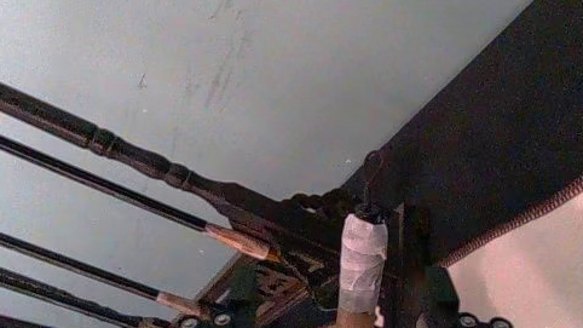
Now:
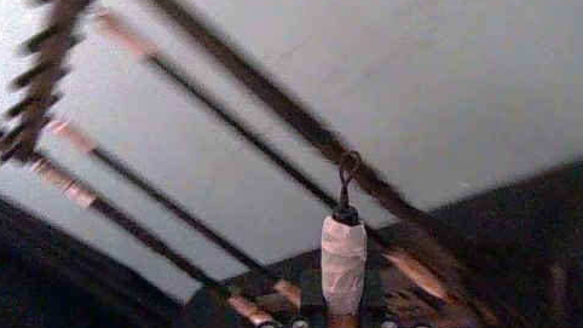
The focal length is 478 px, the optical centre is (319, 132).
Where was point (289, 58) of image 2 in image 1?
[143, 87]
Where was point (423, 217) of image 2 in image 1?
[221, 187]
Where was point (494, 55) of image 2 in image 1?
[307, 31]
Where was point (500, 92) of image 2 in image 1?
[330, 64]
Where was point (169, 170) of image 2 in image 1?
[94, 228]
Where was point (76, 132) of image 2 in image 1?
out of view
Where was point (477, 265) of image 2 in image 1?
[291, 220]
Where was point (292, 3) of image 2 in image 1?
[121, 34]
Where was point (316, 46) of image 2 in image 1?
[160, 69]
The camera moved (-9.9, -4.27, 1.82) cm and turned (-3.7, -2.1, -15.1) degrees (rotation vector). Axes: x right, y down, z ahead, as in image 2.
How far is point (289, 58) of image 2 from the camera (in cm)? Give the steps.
In image 1: (143, 87)
Lens distortion: small
With the camera's turn undone = (143, 87) rotated by (3.7, 2.1, 15.1) degrees = (182, 15)
Parallax in x = 182 - 289 = -107 px
Pixels from centre = 182 - 319 = -137 px
Depth = (focal length * move right - pixels from centre * move ahead) / parallax = (478 * (-9.9) - (-137) * 1.82) / (-107) = (-4732.2 - (-249.34)) / (-107) = -4482.86 / (-107) = 41.9 cm
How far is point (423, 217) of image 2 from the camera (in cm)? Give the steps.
In image 1: (221, 187)
Lens distortion: small
With the camera's turn undone = (221, 187) rotated by (3.7, 2.1, 15.1) degrees = (232, 131)
Parallax in x = 232 - 423 = -191 px
Pixels from centre = 232 - 319 = -87 px
Depth = (focal length * move right - pixels from centre * move ahead) / parallax = (478 * (-9.9) - (-87) * 1.82) / (-191) = (-4732.2 - (-158.34)) / (-191) = -4573.86 / (-191) = 23.9 cm
